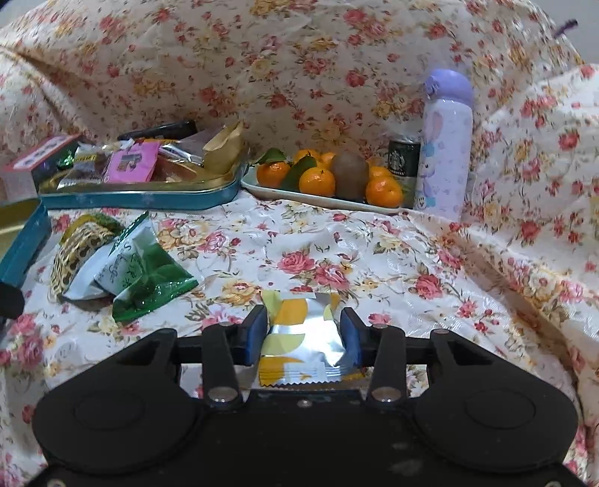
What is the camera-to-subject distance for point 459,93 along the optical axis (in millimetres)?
254

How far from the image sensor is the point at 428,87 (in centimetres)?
26.7

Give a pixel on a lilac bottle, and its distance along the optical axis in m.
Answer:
(445, 149), 0.277 m

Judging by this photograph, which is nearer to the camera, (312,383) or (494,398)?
(494,398)

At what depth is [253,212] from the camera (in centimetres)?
27.5

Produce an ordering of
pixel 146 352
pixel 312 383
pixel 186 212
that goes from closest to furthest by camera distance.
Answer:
pixel 146 352 < pixel 312 383 < pixel 186 212

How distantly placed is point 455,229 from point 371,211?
3.68 inches

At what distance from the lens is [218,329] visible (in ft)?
0.294

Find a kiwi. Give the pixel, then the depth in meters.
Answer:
[350,177], 0.313 meters

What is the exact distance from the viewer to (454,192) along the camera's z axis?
28.8 cm

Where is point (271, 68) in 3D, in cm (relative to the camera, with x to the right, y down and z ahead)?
(-4.8, -24.0, 32.4)

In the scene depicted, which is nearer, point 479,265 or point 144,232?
point 144,232

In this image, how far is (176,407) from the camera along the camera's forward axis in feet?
0.154

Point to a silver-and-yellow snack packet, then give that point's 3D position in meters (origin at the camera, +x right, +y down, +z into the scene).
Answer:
[295, 315], at (-0.005, 0.034, 0.135)

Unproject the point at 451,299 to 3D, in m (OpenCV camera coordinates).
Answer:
(0.114, 0.042, 0.195)

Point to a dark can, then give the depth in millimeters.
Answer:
[402, 162], 340 millimeters

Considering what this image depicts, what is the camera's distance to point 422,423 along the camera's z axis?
4.4 centimetres

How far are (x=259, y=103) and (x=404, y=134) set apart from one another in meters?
0.215

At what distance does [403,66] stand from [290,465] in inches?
15.73

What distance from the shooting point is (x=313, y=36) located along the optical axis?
0.288 m

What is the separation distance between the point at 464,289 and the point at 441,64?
0.289 m
